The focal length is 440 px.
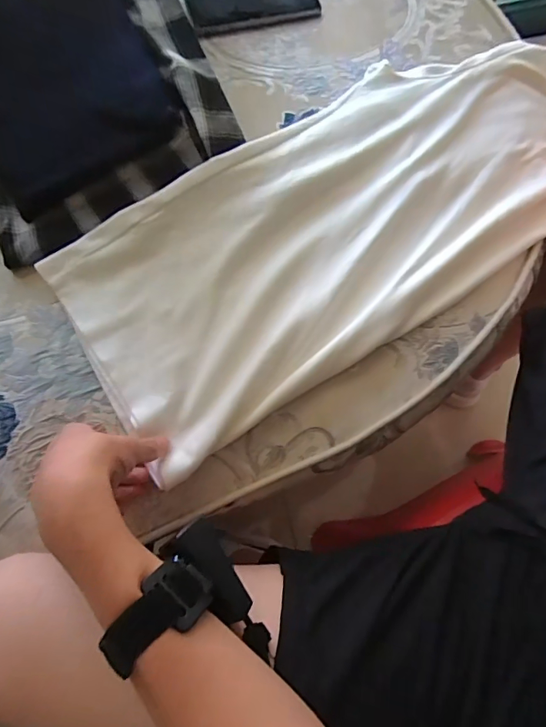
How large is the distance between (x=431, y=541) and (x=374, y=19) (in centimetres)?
62.0

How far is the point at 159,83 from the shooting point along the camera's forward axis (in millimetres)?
450

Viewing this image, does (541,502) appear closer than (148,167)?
Yes

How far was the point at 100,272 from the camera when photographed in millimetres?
426

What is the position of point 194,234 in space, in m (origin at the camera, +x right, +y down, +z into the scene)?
(-0.075, -0.122, 0.435)

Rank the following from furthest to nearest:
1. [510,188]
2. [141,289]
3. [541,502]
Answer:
[510,188] > [141,289] > [541,502]

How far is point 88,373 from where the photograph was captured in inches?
16.11

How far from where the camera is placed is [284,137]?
1.547ft

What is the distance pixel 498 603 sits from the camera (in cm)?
29.6

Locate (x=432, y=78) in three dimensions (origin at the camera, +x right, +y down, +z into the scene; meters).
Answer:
(0.182, -0.323, 0.519)

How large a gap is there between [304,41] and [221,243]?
0.310m

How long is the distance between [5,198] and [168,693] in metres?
0.457

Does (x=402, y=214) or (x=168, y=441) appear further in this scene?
(x=402, y=214)

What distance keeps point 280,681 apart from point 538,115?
635 millimetres

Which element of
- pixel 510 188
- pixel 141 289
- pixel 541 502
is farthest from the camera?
pixel 510 188

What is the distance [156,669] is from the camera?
222 millimetres

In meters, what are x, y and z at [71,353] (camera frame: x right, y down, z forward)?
(-0.185, -0.008, 0.415)

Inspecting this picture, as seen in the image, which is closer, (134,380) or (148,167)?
(134,380)

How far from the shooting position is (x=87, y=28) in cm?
45.8

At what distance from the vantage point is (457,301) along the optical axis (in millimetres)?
450

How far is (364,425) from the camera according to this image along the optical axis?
1.366 feet

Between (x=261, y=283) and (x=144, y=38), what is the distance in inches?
11.01

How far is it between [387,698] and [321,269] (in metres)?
0.352
